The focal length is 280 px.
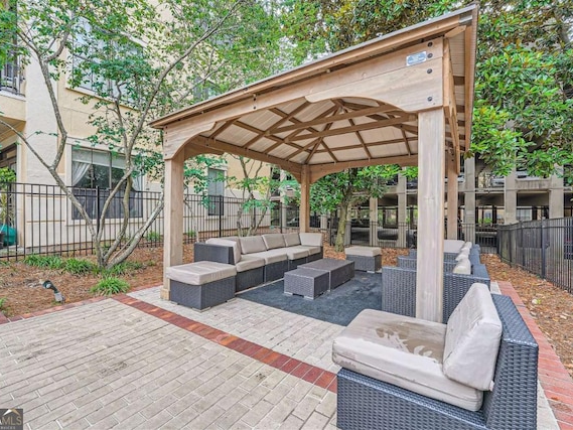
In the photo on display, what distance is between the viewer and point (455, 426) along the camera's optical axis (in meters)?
1.56

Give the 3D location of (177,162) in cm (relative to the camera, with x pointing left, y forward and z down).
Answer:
(194, 489, -93)

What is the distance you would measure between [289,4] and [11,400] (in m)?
8.88

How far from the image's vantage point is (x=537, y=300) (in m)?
4.71

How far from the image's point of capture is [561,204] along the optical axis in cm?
1299

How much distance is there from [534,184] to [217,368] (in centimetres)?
1675

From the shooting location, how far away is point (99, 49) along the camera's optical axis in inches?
262

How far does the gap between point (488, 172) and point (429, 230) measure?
1528 cm

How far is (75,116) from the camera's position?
8320 millimetres

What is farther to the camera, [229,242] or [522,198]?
[522,198]

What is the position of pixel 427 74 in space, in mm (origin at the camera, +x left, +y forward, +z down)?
(-1300, 2587, -1302)

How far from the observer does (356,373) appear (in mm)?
1914

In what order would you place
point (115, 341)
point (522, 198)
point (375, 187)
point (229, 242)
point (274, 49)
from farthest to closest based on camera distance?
point (522, 198) → point (375, 187) → point (274, 49) → point (229, 242) → point (115, 341)

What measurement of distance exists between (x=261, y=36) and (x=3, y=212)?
8.40 meters

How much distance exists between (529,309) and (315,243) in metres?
4.38

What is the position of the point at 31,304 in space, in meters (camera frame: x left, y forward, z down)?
(3.96, 4.22, 1.39)

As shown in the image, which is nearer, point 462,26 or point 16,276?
point 462,26

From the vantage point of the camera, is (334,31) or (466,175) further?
(466,175)

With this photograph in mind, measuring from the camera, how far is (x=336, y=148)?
23.9ft

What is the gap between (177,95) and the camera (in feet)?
27.7

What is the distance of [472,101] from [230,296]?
4.68 meters

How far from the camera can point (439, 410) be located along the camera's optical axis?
161 cm

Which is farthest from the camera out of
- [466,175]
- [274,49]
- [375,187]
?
[466,175]
